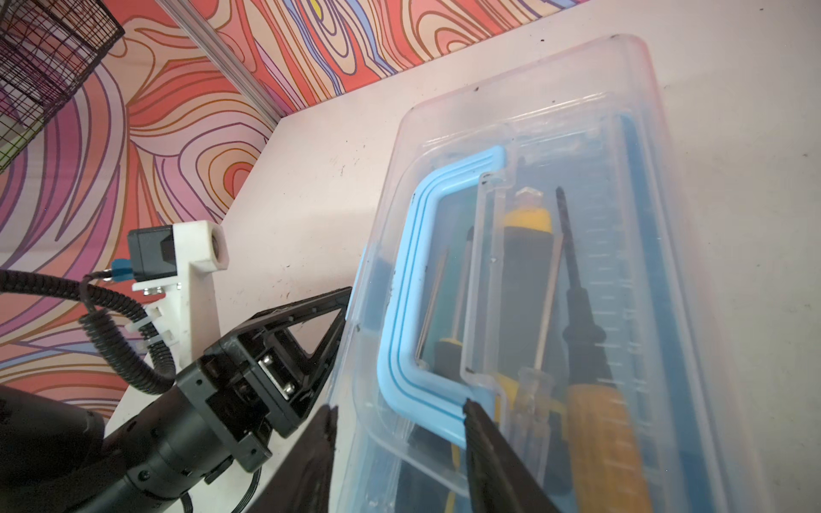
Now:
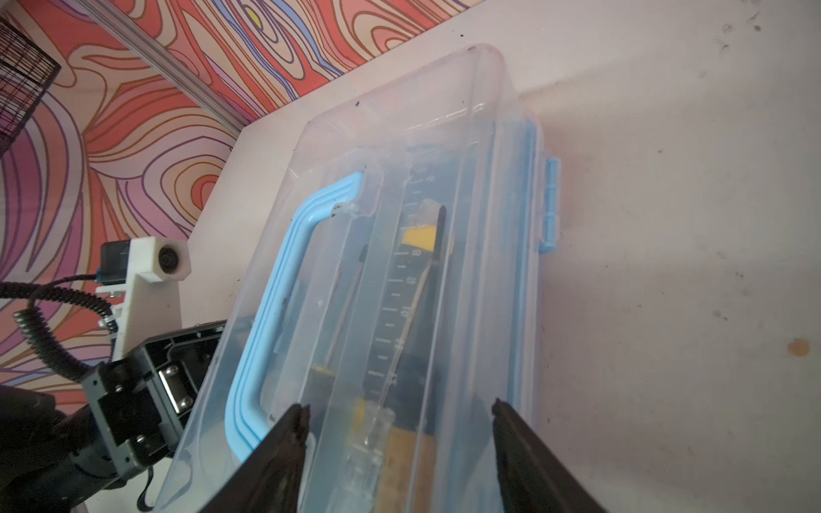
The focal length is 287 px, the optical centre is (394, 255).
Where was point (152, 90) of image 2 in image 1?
[197, 71]
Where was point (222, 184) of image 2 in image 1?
[257, 173]
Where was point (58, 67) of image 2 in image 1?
[121, 32]
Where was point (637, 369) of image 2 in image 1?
out of view
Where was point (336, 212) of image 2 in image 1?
[486, 180]
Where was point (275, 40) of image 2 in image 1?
[333, 32]
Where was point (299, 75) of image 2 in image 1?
[350, 69]
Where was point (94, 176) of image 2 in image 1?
[133, 150]
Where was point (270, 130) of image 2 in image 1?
[315, 121]
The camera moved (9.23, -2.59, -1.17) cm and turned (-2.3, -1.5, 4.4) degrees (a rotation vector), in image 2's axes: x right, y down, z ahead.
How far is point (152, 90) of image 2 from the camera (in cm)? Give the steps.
In image 1: (197, 71)
Lens distortion: small, but non-square pixels can throw off triangulation
Depth ≈ 62.3 cm
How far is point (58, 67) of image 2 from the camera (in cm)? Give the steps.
In image 1: (121, 32)
Lens distortion: small, but non-square pixels can throw off triangulation
Depth ≈ 42.4 cm
